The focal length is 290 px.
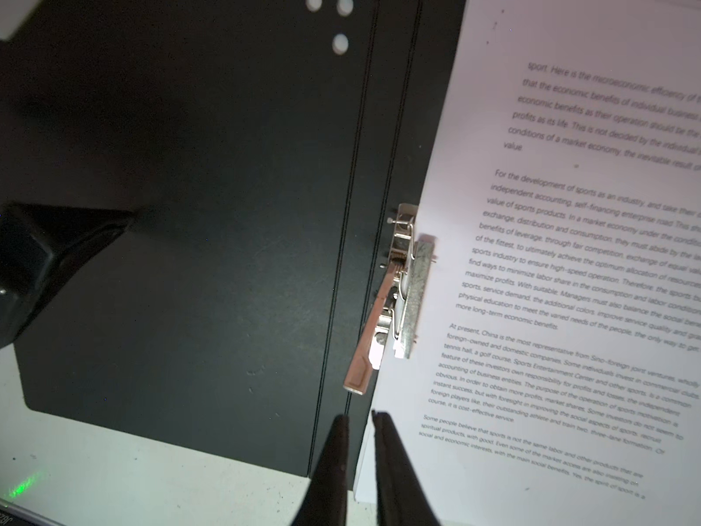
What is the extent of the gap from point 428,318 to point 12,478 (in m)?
0.407

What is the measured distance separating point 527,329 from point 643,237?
72mm

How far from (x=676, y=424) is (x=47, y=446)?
18.66 inches

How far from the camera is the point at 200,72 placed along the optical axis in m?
0.156

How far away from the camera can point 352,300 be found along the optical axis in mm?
181

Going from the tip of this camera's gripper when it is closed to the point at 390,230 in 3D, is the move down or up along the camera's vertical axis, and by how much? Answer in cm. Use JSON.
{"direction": "up", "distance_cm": 6.7}

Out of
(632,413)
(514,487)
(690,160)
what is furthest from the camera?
(514,487)

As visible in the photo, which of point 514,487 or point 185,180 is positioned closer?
point 185,180

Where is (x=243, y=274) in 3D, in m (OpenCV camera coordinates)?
(-0.066, 0.007, 0.186)

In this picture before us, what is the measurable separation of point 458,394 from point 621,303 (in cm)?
10.5

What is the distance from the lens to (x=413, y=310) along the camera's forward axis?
0.176 m

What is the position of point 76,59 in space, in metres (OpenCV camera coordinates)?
(-0.146, -0.102, 0.162)

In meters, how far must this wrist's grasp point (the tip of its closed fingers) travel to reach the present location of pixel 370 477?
0.160

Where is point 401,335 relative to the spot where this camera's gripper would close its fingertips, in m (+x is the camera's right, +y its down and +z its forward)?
(0.030, -0.008, 0.087)

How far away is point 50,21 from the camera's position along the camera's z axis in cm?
15.9

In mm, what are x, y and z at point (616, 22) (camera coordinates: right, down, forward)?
(117, -99, 125)

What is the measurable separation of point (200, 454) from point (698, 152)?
0.361 meters

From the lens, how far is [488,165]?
14.8cm

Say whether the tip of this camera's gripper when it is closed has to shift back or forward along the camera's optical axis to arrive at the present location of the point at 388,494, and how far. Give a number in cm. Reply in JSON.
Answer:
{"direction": "back", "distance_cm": 3.2}

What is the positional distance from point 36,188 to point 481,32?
0.267m

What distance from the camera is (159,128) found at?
167 millimetres

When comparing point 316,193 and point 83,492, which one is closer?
point 316,193

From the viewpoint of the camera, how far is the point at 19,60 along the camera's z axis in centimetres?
16.8

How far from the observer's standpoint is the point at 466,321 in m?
0.174

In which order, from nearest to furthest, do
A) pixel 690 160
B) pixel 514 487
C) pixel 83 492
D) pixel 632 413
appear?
pixel 690 160 → pixel 632 413 → pixel 514 487 → pixel 83 492

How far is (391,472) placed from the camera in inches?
2.67

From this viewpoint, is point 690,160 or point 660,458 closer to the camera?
point 690,160
